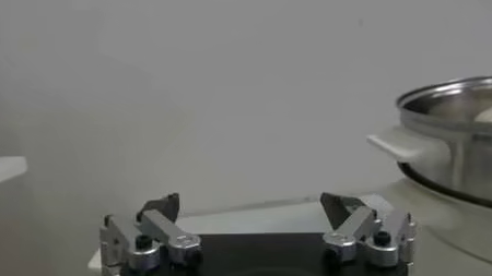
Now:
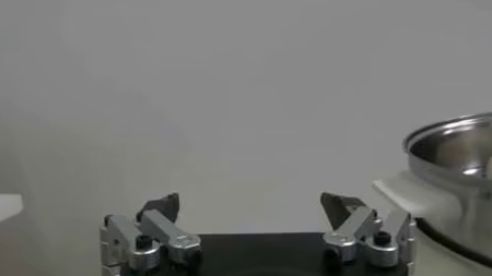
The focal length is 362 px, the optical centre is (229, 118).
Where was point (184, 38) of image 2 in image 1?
[181, 10]
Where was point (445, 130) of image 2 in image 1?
[435, 93]
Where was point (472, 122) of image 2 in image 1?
[461, 86]
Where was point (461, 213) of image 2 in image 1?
[450, 157]
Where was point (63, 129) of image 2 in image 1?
[60, 100]
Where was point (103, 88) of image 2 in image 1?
[100, 60]
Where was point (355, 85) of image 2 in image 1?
[348, 57]
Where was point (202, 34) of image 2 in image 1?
[199, 5]
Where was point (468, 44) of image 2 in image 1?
[455, 17]
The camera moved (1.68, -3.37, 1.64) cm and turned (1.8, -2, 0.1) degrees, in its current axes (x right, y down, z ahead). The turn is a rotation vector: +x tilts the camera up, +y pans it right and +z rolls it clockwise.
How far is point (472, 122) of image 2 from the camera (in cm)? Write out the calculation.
Match in image 1: (461, 86)
Lens distortion: small
Without the rotation = (461, 86) rotated by (-1.8, 2, -0.1) degrees = (479, 96)
Parallax in y = 96 - 122 = -26 px
Pixels from centre = 96 - 118 = -22 px
Depth = (focal length · move down - pixels from centre · move ahead) / parallax = (362 · (-3.37) - (-22) · 1.64) / (-26) = (-1219.94 - (-36.08)) / (-26) = -1183.86 / (-26) = 45.5 cm
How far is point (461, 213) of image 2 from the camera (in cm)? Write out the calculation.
Match in image 1: (450, 157)
Lens distortion: small
Without the rotation = (450, 157) rotated by (-1.8, 2, -0.1) degrees = (469, 169)
Parallax in y = 169 - 213 = -44 px
Pixels from centre = 169 - 118 = 51 px
Depth = (focal length · move down - pixels from centre · move ahead) / parallax = (362 · (-3.37) - 51 · 1.64) / (-44) = (-1219.94 - 83.64) / (-44) = -1303.58 / (-44) = 29.6 cm
